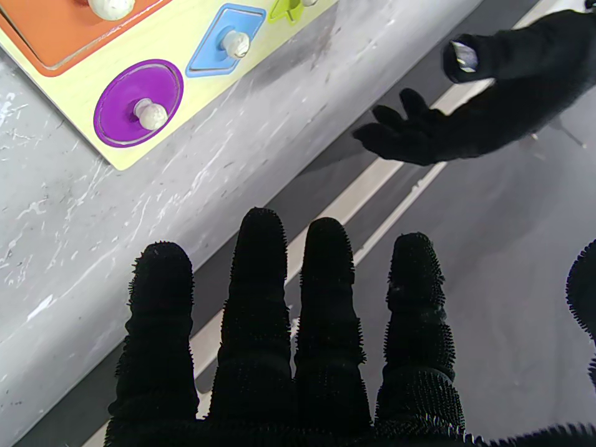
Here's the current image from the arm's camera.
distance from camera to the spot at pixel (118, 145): 17.6 centimeters.
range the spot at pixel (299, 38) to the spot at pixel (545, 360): 65.9 centimeters.
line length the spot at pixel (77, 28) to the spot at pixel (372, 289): 49.9 centimeters.
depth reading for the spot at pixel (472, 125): 21.7 centimeters.
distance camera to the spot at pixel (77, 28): 12.0 centimeters.
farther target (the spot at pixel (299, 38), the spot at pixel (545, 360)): The spot at pixel (545, 360).
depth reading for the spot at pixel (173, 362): 9.5 centimeters.
